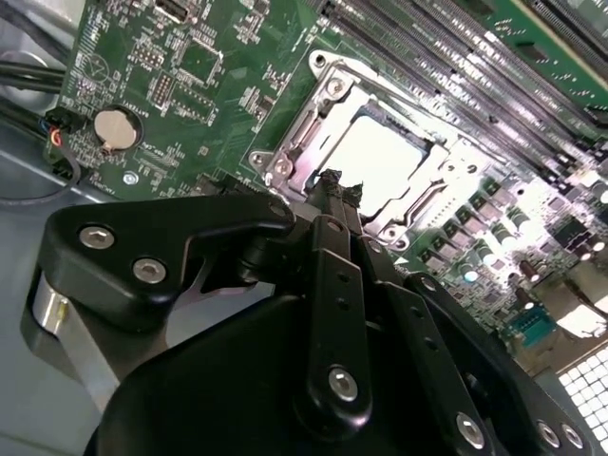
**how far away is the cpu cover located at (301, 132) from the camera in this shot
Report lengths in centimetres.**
17.8 centimetres

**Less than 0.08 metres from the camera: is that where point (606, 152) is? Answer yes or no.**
no

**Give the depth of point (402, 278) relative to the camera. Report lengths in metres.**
0.120 metres

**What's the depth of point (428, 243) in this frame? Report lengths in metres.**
0.216 metres

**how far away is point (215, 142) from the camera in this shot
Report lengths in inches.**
7.4 inches

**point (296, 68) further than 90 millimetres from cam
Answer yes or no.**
yes

